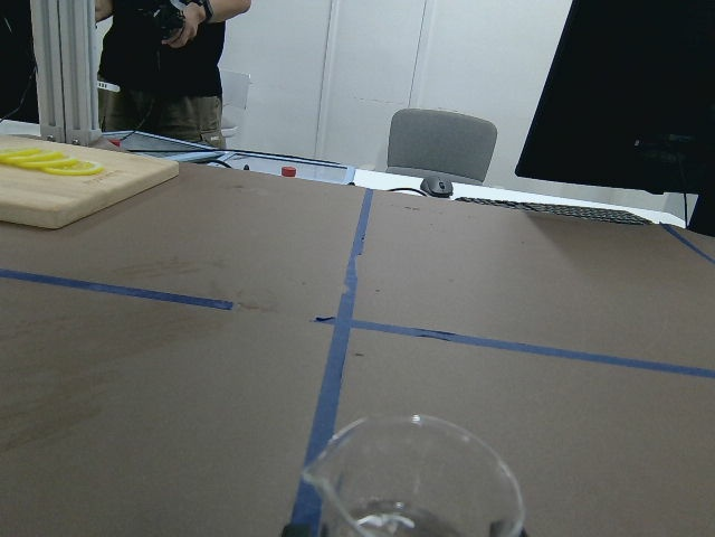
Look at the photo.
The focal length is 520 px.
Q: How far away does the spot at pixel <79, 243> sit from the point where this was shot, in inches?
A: 15.4 inches
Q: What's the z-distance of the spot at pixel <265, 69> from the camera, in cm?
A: 246.0 centimetres
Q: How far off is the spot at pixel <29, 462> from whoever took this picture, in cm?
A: 19.1 centimetres
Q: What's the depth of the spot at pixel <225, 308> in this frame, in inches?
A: 12.8 inches
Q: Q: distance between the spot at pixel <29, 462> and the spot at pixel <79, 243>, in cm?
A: 23.8 centimetres
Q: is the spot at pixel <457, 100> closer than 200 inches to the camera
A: yes
